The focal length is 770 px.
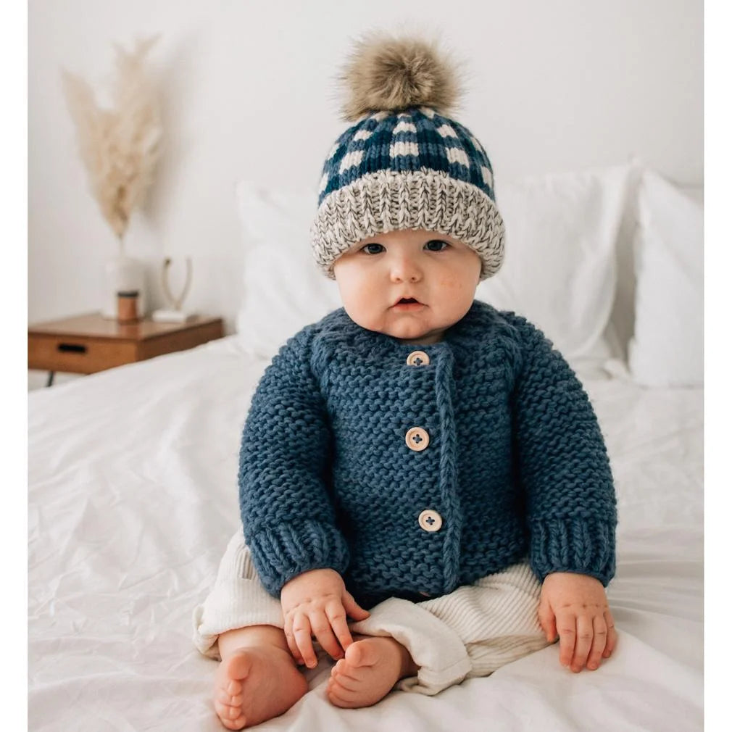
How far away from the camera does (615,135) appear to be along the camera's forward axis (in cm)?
206

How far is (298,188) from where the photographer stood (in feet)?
7.79

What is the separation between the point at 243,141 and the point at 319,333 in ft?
5.75

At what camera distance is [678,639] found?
771 mm

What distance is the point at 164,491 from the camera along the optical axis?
124 centimetres

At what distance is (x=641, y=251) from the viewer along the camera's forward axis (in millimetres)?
1885

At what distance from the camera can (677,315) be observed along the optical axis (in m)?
1.79

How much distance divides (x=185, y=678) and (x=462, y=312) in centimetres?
49

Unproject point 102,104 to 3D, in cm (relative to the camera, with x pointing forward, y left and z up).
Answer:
(273, 93, 93)

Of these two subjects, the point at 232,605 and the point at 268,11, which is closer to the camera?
the point at 232,605

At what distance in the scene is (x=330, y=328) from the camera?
923 mm

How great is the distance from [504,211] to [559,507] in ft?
3.98

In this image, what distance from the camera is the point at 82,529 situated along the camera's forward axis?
1091 millimetres

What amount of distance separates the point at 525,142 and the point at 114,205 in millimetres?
1370

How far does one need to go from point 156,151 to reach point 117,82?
9.9 inches

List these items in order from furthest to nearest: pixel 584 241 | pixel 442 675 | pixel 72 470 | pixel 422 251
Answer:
pixel 584 241 > pixel 72 470 > pixel 422 251 > pixel 442 675

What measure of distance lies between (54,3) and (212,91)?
2.40ft

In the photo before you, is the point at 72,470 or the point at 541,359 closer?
the point at 541,359

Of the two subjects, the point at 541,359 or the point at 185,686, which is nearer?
the point at 185,686

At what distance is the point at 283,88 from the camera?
2.39 metres

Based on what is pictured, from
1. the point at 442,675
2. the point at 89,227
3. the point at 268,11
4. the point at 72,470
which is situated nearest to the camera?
the point at 442,675

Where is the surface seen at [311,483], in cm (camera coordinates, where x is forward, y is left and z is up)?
(86, 6, -13)

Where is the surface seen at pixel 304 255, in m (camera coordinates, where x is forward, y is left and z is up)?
(2.08, 0.17, 0.30)
